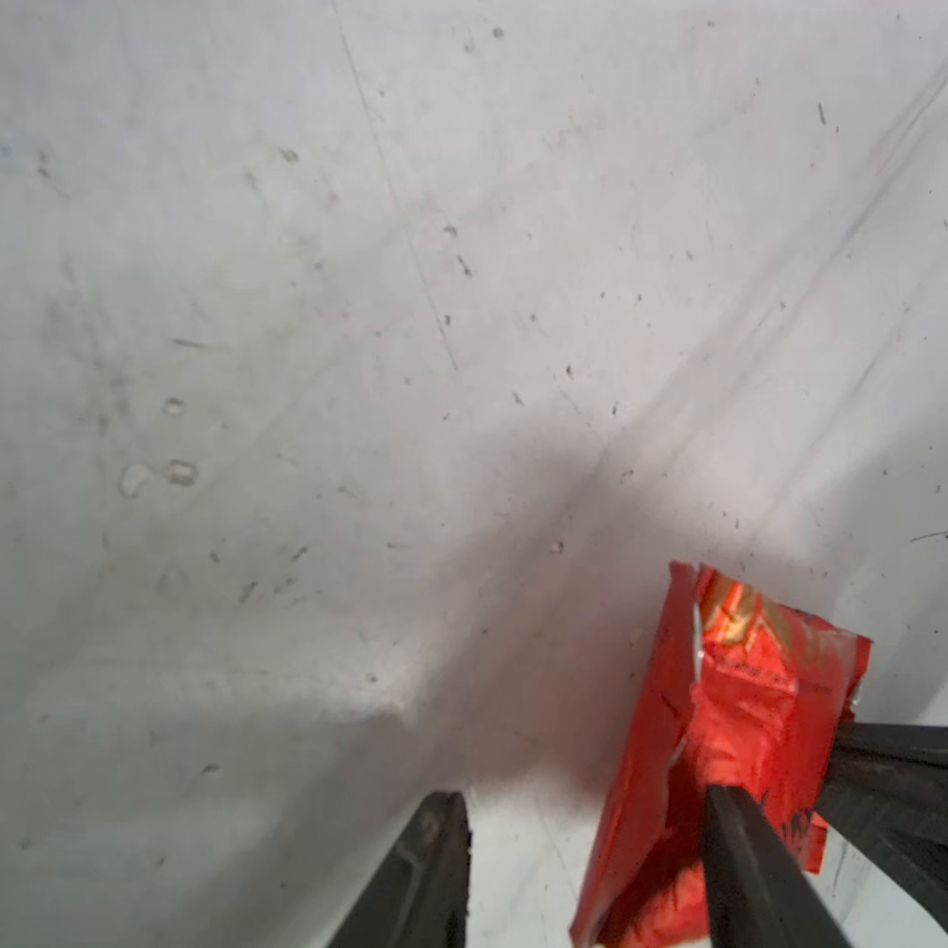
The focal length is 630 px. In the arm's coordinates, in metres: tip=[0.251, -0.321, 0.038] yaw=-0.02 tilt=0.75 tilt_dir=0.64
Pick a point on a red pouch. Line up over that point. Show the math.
Red pouch: at (754, 674)
Going straight down, the gripper lands at: (498, 757)
Offset right in the picture ≈ 0.034 m
Offset up in the picture ≈ 0.015 m
Picture right, in the arm's axes = (cos(yaw), sin(yaw)) = (cos(-0.02), sin(-0.02)) = (1.000, -0.020)
Picture up, in the arm's axes = (-sin(yaw), cos(yaw)) = (0.020, 1.000)
Move = offset right × picture right + offset up × picture up = 0.034 × (1.000, -0.020) + 0.015 × (0.020, 1.000) = (0.034, 0.014) m
Target = tip + move = (0.251, -0.321) + (0.034, 0.014) = (0.285, -0.307) m
Distance to move = √(0.034² + 0.014²) = 0.037 m
Already lined up (within 0.02 m)? 0.037 ≥ 0.02, so no
